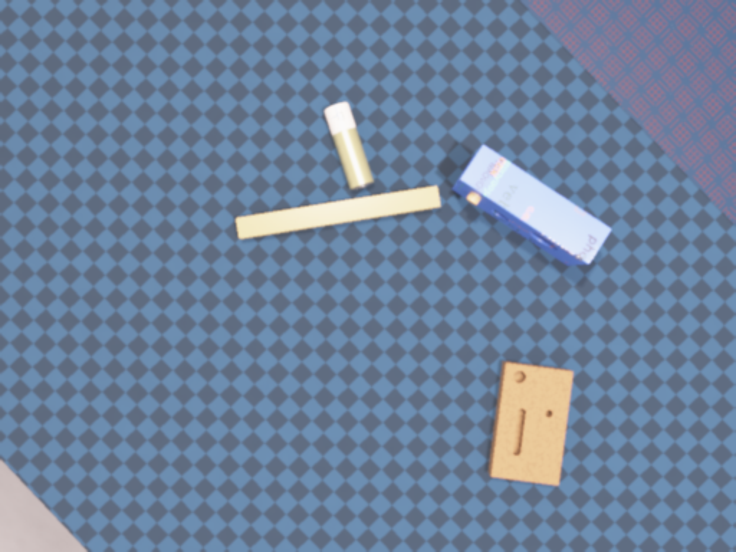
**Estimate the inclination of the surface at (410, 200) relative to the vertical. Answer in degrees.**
90

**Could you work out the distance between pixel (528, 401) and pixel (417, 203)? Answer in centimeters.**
19

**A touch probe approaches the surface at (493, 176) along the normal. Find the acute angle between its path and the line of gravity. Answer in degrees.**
0

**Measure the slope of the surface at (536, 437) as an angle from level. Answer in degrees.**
0

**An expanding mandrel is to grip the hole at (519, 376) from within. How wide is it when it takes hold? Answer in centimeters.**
1

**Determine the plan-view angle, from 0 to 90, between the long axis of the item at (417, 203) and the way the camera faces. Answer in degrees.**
80

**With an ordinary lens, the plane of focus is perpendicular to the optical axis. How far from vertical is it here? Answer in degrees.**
89

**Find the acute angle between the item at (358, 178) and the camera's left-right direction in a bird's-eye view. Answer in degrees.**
72

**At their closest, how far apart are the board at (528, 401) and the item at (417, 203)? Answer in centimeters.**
14

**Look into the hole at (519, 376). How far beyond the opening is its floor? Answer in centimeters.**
1

